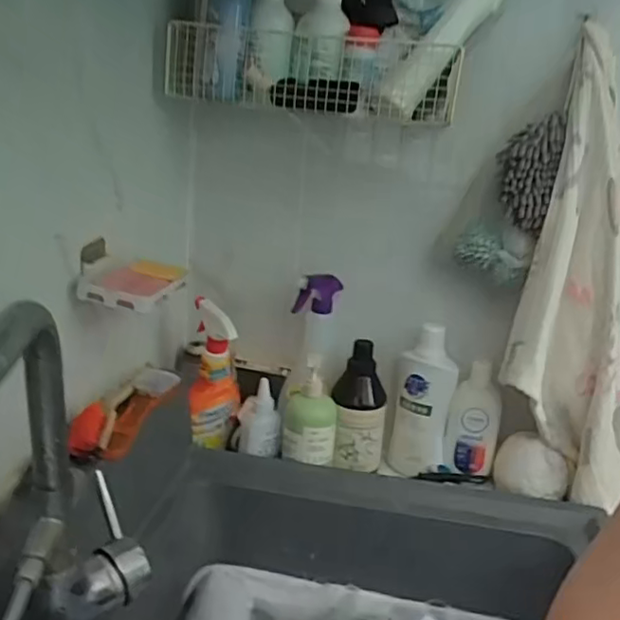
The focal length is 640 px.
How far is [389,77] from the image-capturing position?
786 millimetres

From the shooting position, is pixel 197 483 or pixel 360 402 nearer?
pixel 197 483

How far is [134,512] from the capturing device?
33.00 inches

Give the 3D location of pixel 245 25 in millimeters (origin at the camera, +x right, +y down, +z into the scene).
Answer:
(-75, -329, 736)

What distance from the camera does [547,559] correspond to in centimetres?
83.1

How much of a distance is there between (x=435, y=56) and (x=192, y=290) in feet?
1.64

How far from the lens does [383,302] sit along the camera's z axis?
3.829 ft

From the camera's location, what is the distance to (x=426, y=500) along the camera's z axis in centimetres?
85.1

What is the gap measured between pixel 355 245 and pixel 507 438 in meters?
0.40

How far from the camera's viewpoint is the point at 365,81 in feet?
2.66

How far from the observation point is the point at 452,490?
86.3 centimetres

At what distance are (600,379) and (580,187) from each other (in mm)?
248

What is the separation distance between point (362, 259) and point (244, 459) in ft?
1.32

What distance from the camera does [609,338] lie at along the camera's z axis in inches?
32.23

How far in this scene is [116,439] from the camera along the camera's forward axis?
70.3 cm

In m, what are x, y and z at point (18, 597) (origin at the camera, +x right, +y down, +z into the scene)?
(-0.174, 0.172, 0.381)

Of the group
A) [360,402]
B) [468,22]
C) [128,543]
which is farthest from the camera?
[360,402]

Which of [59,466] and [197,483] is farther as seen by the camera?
[197,483]

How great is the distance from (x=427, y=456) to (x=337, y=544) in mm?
213

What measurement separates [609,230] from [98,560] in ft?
2.24

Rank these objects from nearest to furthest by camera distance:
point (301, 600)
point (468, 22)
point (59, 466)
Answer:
point (59, 466) < point (468, 22) < point (301, 600)

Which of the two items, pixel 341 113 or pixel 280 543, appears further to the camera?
pixel 280 543

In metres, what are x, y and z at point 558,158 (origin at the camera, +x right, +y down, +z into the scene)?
(0.309, -0.188, 0.791)
